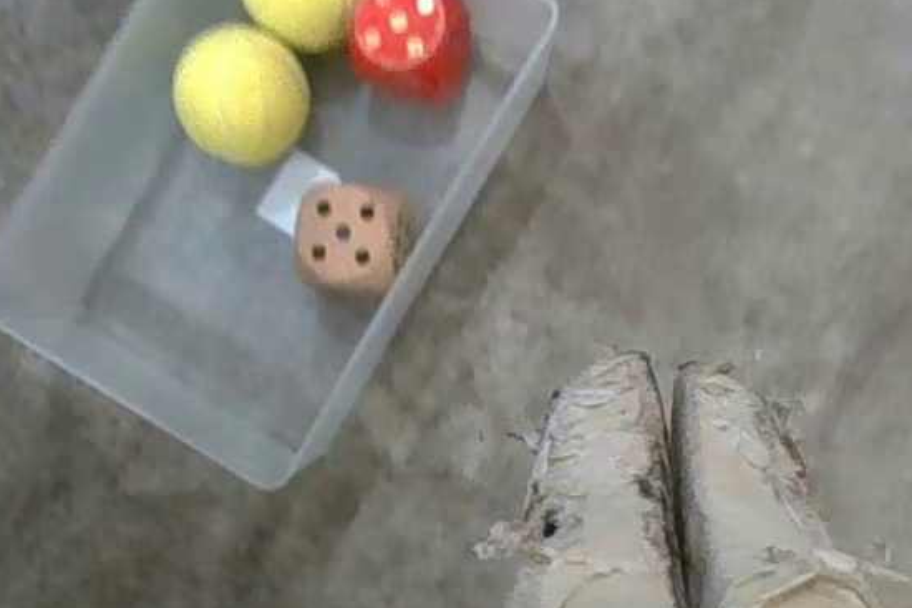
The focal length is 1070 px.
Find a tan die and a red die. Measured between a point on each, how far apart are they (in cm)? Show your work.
Tan die: at (352, 237), depth: about 52.1 cm
Red die: at (408, 32), depth: about 51.7 cm
Offset across the image: about 10.3 cm
Depth offset = 52.1 - 51.7 = 0.4 cm
Straight-line distance = sqrt(offset across the image^2 + depth offset^2) = sqrt(10.3^2 + 0.4^2) = 10.3 cm
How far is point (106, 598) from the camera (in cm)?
58.3
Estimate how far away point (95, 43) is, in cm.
58.0
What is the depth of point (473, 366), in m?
0.571
